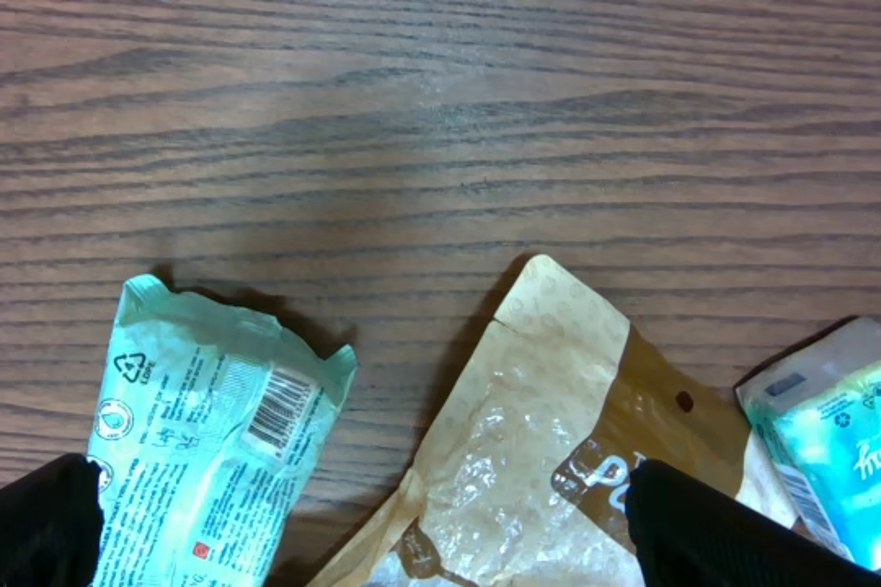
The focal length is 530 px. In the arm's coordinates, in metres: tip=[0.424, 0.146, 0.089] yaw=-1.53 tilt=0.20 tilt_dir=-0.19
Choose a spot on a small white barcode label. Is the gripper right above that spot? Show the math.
Small white barcode label: pixel (291, 388)
Where the gripper would land: (364, 329)
Offset right in the picture ≈ -0.024 m
Offset up in the picture ≈ -0.013 m
Picture right, in the arm's axes = (cos(yaw), sin(yaw)) = (cos(-1.53), sin(-1.53)) = (0.041, -0.999)
Picture up, in the arm's axes = (-sin(yaw), cos(yaw)) = (0.999, 0.041)
Move = offset right × picture right + offset up × picture up = -0.024 × (0.041, -0.999) + (-0.013) × (0.999, 0.041) = (-0.014, 0.023) m
New position = tip + move = (0.424, 0.146) + (-0.014, 0.023) = (0.410, 0.169) m
Distance to move = √((-0.014)² + 0.023²) = 0.027 m
Lined up (within 0.02 m)? 0.027 ≥ 0.02, so no
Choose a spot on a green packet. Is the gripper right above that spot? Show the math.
Green packet: pixel (222, 393)
Where the gripper would land: (364, 329)
Offset right in the picture ≈ -0.045 m
Offset up in the picture ≈ -0.013 m
Picture right, in the arm's axes = (cos(yaw), sin(yaw)) = (cos(-1.53), sin(-1.53)) = (0.041, -0.999)
Picture up, in the arm's axes = (-sin(yaw), cos(yaw)) = (0.999, 0.041)
Move = offset right × picture right + offset up × picture up = -0.045 × (0.041, -0.999) + (-0.013) × (0.999, 0.041) = (-0.015, 0.044) m
New position = tip + move = (0.424, 0.146) + (-0.015, 0.044) = (0.409, 0.190) m
Distance to move = √((-0.015)² + 0.044²) = 0.046 m
Lined up (within 0.02 m)? 0.046 ≥ 0.02, so no
